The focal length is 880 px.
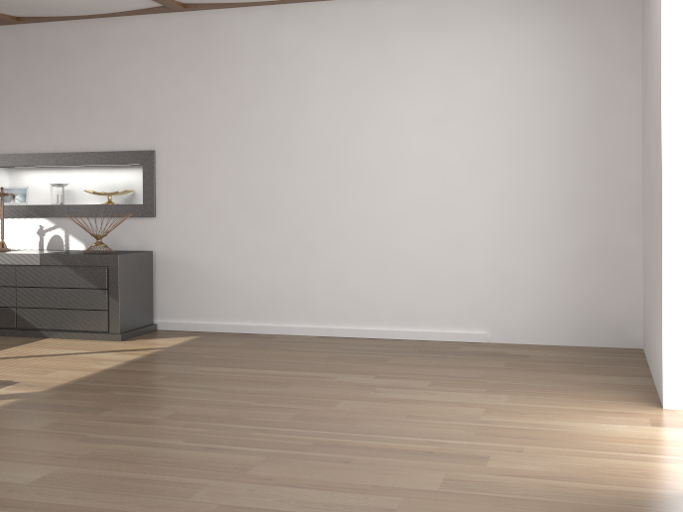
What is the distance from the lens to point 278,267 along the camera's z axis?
21.1 ft

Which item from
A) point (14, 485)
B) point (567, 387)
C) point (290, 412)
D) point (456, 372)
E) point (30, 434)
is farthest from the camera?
point (456, 372)

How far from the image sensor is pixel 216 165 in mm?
6524

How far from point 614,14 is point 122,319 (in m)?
3.93

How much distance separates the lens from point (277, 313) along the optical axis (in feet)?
21.2

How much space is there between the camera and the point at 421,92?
6.07 meters

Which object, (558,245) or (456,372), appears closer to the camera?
(456,372)

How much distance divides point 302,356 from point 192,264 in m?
1.50

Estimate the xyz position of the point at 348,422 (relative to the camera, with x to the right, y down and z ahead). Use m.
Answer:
(0.03, 0.73, 3.92)

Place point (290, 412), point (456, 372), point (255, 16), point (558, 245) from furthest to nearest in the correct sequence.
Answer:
point (255, 16) > point (558, 245) > point (456, 372) > point (290, 412)

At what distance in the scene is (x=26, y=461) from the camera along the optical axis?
3346 mm

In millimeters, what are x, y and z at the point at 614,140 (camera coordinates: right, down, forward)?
(1784, -756, 5744)

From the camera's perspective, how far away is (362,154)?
6.21m

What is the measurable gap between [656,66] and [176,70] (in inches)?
142

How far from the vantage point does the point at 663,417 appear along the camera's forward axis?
399cm

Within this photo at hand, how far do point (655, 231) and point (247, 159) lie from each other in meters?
3.05

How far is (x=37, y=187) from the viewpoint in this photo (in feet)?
23.8

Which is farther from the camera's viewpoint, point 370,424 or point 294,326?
point 294,326

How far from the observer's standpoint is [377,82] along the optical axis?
6.15 metres

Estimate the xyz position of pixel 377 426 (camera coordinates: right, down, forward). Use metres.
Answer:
(0.16, 0.73, 3.86)

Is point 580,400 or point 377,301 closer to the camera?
point 580,400

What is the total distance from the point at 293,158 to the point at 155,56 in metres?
1.36

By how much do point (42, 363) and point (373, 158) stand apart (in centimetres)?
258
